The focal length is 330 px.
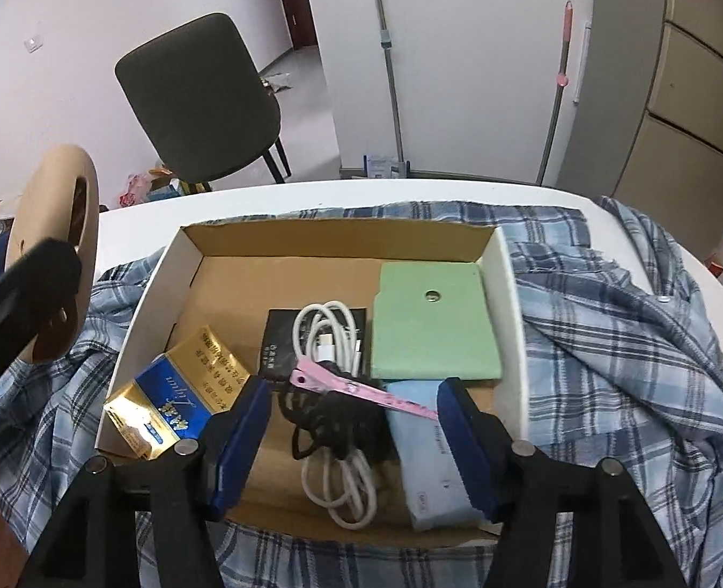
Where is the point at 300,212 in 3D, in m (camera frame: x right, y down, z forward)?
(-0.056, -0.074, 0.291)

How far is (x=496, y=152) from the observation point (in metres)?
1.17

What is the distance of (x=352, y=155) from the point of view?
135.6 centimetres

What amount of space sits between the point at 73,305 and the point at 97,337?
19.2cm

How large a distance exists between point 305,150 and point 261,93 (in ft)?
2.97

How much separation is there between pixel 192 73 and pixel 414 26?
2.340 feet

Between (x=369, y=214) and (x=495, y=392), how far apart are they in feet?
0.56

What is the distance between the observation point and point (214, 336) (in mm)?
183

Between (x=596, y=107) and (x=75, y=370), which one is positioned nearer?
(x=75, y=370)

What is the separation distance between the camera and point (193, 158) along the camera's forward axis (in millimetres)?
875

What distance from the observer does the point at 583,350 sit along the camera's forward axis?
17.8cm

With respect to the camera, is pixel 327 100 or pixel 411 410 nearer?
pixel 411 410

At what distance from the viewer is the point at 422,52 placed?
0.90 metres

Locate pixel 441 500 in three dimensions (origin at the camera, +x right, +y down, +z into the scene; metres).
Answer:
(0.038, 0.095, 0.127)

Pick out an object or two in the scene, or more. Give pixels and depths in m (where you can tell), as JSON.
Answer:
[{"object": "cardboard box", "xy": [511, 314], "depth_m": 0.167}, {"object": "black cable", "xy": [337, 425]}, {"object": "pink clip", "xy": [353, 392], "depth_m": 0.148}]

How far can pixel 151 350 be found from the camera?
20.3 centimetres

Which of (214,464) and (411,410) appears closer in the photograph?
(214,464)

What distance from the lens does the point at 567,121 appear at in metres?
0.95
